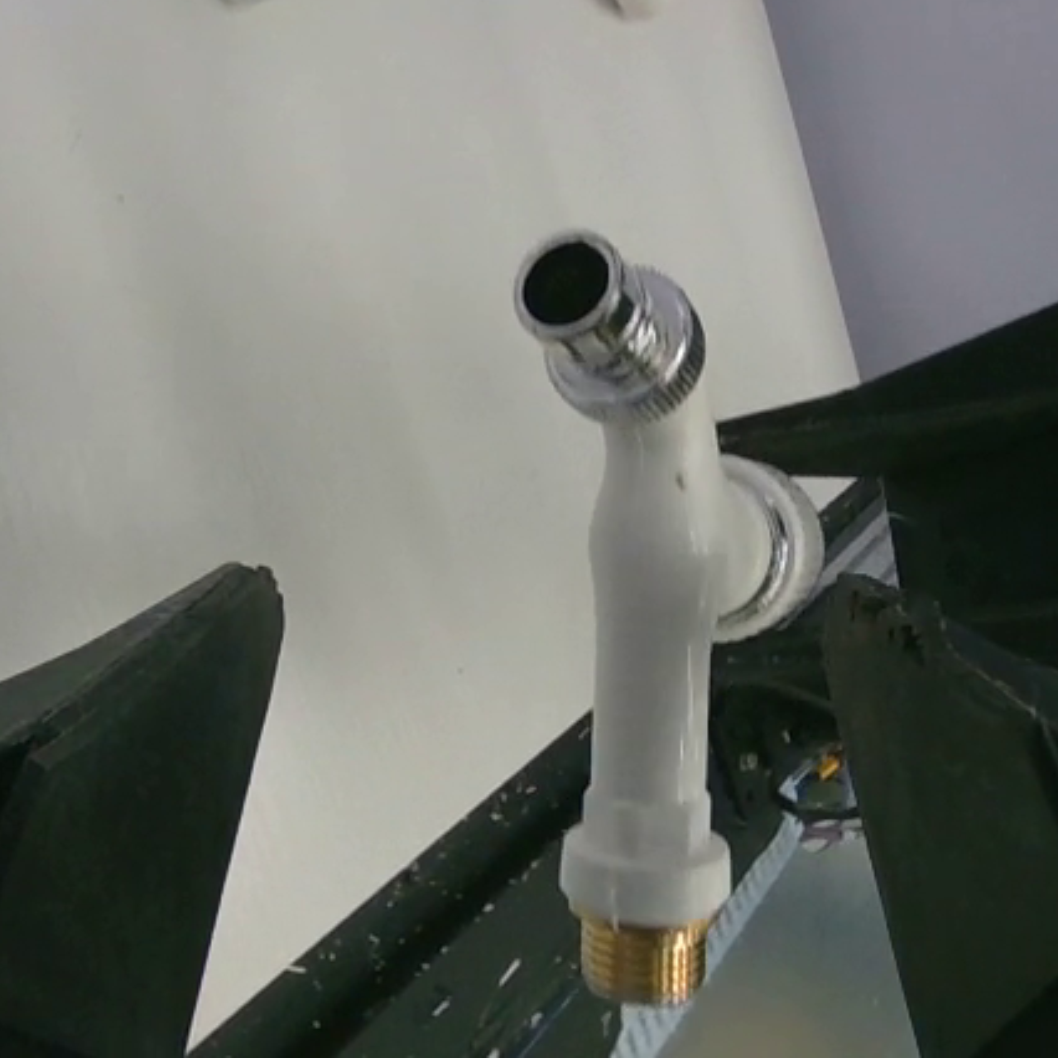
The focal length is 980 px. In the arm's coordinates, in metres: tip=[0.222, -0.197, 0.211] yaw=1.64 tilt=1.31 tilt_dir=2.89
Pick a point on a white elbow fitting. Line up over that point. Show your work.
White elbow fitting: pixel (704, 537)
Where the gripper would land: (17, 657)
Error right in the picture ≈ 0.012 m
Error up in the picture ≈ 0.006 m
Picture right, in the arm's axes = (cos(yaw), sin(yaw)) = (cos(1.64), sin(1.64)) = (-0.069, 0.998)
Picture up, in the arm's axes = (-sin(yaw), cos(yaw)) = (-0.998, -0.069)
Move = error right × picture right + error up × picture up = 0.012 × (-0.069, 0.998) + 0.006 × (-0.998, -0.069) = (-0.007, 0.012) m
New position = tip + move = (0.222, -0.197) + (-0.007, 0.012) = (0.215, -0.185) m
Distance to move = √((-0.007)² + 0.012²) = 0.014 m
Lined up already (within 0.02 m)? 0.014 < 0.02, so yes
